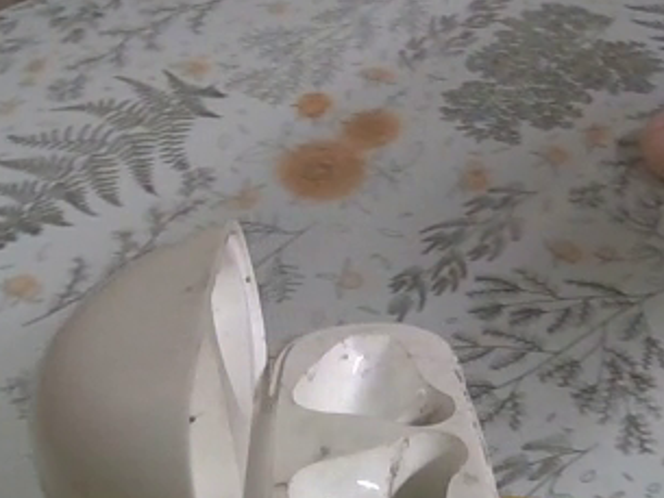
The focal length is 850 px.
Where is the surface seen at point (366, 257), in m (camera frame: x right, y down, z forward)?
(0.016, 0.004, 0.391)

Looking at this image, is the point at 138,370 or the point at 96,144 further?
the point at 96,144

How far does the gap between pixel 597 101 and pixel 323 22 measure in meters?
0.179

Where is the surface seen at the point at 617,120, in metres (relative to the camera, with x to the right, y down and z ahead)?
(0.155, -0.070, 0.453)

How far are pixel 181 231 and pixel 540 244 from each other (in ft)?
0.557

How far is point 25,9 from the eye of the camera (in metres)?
0.560

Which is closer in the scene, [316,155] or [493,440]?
[493,440]

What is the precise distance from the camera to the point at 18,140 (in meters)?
0.464

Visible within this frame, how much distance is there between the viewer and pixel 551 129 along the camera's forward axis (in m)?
0.451

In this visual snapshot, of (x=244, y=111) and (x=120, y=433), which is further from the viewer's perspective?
(x=244, y=111)

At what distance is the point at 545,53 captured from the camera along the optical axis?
19.74 inches

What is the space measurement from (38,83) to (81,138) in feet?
0.208

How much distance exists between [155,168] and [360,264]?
0.126 meters

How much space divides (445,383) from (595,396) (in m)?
0.268

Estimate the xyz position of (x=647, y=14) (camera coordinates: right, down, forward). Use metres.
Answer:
(0.202, -0.150, 0.528)

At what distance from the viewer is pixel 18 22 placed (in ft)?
1.801

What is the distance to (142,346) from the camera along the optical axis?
6.7 centimetres

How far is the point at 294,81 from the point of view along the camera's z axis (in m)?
0.492

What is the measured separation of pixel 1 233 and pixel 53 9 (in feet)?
0.687

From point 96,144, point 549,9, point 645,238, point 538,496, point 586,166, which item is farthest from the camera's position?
point 549,9

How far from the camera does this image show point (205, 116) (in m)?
0.472

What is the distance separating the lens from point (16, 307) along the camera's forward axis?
0.379 meters

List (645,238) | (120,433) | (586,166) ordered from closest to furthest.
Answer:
(120,433) → (645,238) → (586,166)
